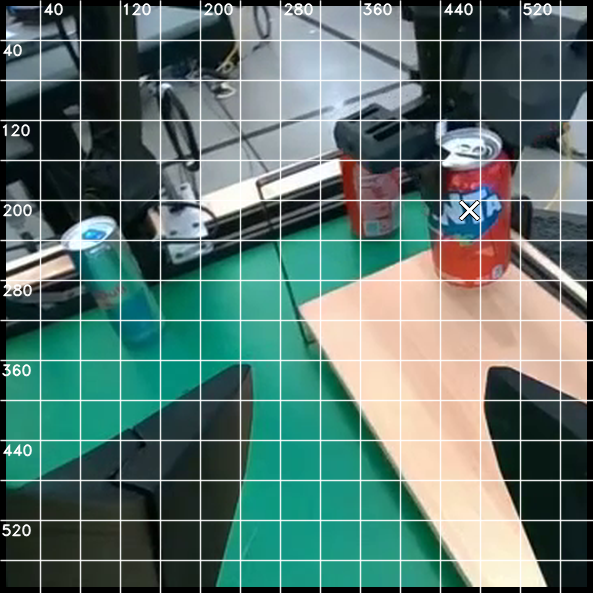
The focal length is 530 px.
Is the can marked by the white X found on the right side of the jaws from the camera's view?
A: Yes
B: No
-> A
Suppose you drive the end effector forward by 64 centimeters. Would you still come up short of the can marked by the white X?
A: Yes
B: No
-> B
